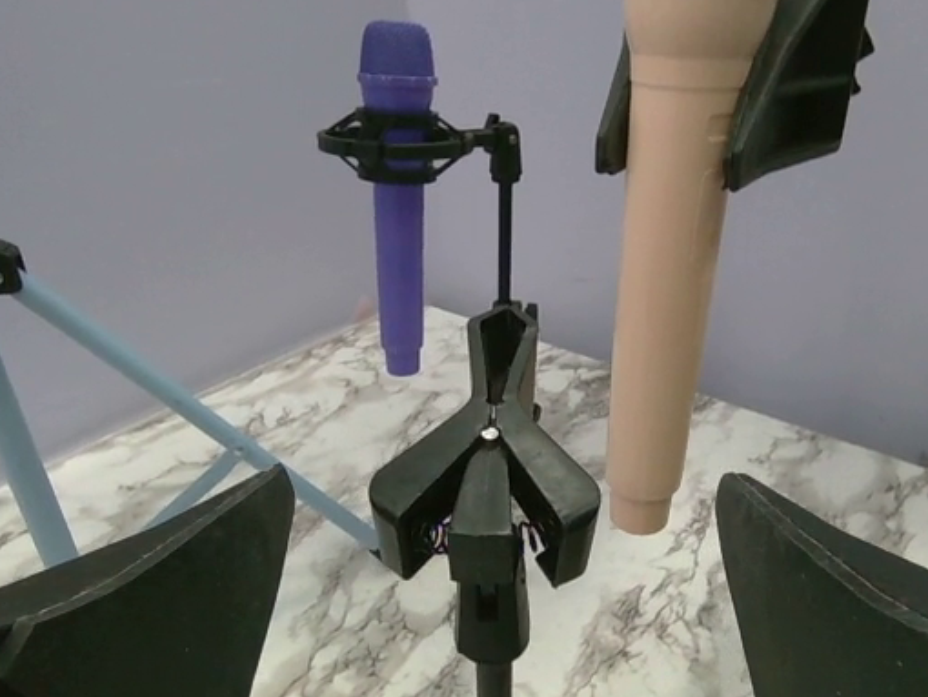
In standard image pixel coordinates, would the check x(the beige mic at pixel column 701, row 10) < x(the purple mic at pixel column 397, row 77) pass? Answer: no
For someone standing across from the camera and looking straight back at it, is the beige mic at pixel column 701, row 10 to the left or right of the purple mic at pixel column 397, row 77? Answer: left
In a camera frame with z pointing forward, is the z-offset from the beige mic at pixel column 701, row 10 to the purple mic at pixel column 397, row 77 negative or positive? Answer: positive
